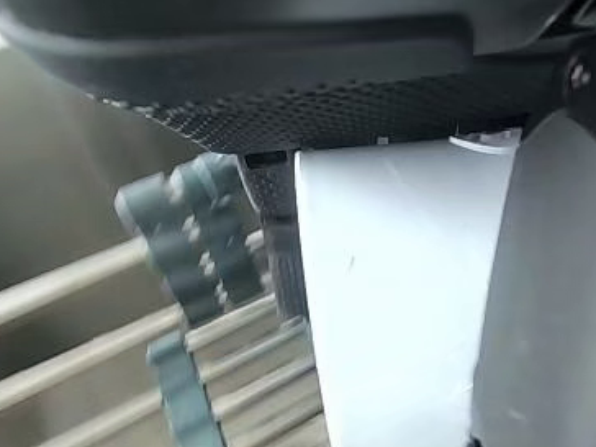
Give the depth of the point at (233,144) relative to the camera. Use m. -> 0.083 meters or so.
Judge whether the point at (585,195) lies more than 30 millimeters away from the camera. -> Yes.
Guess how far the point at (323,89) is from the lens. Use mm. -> I'd estimate 64 millimeters.
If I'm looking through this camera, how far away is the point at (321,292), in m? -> Roughly 0.079 meters.
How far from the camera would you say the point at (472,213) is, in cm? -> Somewhere near 7.1 centimeters.
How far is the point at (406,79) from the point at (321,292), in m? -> Approximately 0.035 meters.
